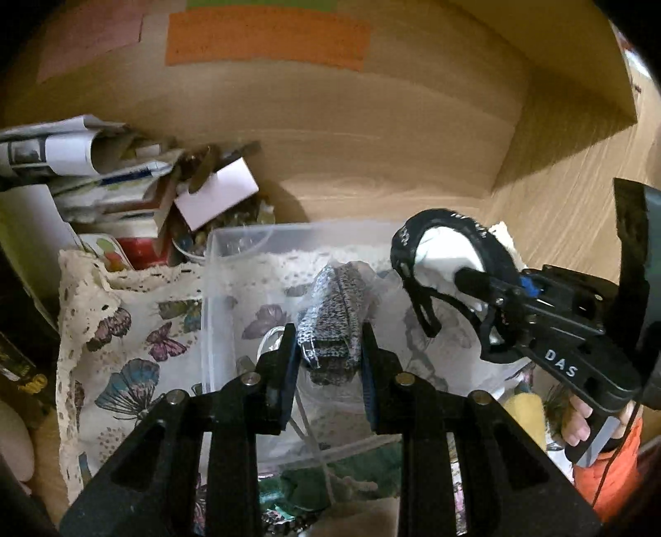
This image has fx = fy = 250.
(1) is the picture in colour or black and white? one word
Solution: colour
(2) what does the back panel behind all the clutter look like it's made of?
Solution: it looks like light brown wood or a wood-look board.
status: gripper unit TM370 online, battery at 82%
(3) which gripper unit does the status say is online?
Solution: unit TM370
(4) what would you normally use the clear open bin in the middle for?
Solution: storing or holding things
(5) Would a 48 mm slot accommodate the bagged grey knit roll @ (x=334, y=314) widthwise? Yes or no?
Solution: Yes.
